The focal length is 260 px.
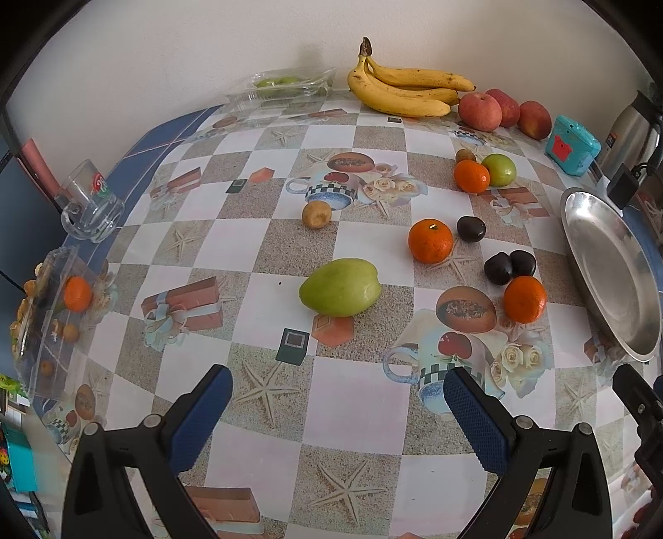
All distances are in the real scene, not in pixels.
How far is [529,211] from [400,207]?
6.33 inches

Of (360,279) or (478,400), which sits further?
(360,279)

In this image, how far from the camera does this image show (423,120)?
1.024 ft

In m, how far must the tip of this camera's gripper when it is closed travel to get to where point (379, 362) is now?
0.05

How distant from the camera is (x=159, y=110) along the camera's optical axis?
1.384 ft

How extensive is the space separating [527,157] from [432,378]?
366 millimetres

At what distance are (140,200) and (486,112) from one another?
53.5 centimetres

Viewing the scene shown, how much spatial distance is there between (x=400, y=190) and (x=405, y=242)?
0.07 meters

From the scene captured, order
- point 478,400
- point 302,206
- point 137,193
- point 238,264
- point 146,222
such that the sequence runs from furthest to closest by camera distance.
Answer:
point 137,193, point 146,222, point 302,206, point 238,264, point 478,400

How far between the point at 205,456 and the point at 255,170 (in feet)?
0.98

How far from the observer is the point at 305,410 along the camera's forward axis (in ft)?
0.51

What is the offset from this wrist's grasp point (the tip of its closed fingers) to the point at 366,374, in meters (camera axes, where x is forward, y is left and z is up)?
(0.031, -0.020, -0.020)

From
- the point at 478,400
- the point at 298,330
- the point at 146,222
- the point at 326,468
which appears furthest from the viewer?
the point at 146,222

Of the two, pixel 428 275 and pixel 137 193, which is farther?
pixel 137 193

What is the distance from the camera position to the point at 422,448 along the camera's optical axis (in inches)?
5.35

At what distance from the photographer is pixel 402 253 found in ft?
0.67

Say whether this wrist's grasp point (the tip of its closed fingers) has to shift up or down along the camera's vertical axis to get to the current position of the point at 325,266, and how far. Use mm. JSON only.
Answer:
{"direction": "up", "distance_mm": 51}

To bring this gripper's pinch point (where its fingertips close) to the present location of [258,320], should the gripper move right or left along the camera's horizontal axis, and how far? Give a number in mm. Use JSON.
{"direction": "left", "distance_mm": 58}

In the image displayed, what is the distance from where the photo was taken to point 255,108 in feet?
1.24

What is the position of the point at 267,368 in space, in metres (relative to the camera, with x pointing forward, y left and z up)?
(0.169, 0.048, -0.054)

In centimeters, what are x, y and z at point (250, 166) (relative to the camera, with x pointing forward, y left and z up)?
(27.7, 10.7, 15.6)

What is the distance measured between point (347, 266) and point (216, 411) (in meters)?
0.11

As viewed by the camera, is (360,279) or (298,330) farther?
(298,330)

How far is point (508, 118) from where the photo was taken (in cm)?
28.8

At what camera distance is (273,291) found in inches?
7.73

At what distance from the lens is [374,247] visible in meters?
0.21

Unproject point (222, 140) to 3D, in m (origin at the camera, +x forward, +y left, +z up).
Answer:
(0.311, 0.173, 0.230)
